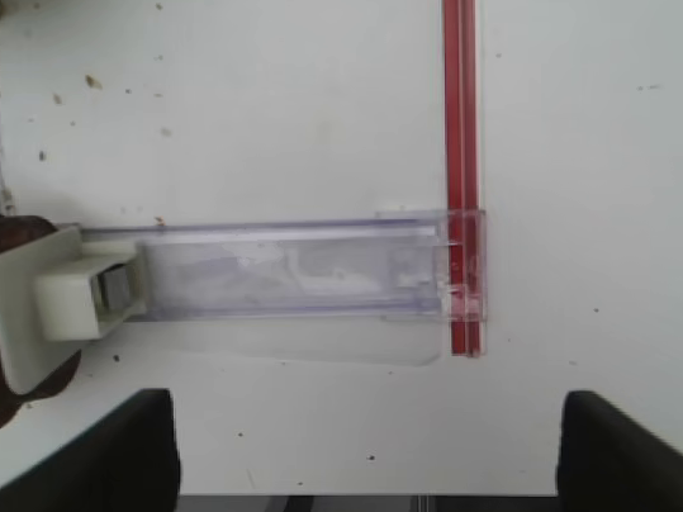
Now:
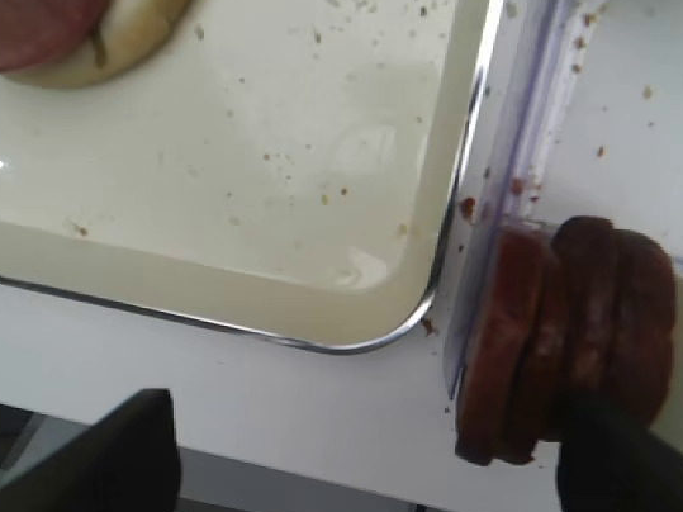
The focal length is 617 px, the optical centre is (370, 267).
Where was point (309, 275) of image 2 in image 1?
out of view
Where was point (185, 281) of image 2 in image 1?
out of view
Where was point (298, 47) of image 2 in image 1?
out of view
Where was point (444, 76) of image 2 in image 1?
out of view
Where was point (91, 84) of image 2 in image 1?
out of view
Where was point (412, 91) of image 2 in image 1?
out of view
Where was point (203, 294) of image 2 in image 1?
out of view
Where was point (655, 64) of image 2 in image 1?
[54, 74]
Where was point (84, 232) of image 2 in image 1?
out of view
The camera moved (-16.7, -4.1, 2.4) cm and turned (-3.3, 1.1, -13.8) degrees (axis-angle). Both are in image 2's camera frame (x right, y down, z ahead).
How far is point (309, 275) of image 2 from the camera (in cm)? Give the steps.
Same point in image 1: out of view, so can't triangulate
Depth ≈ 19.8 cm
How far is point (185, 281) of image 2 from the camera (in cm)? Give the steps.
Same point in image 1: out of view, so can't triangulate
Depth ≈ 19.3 cm
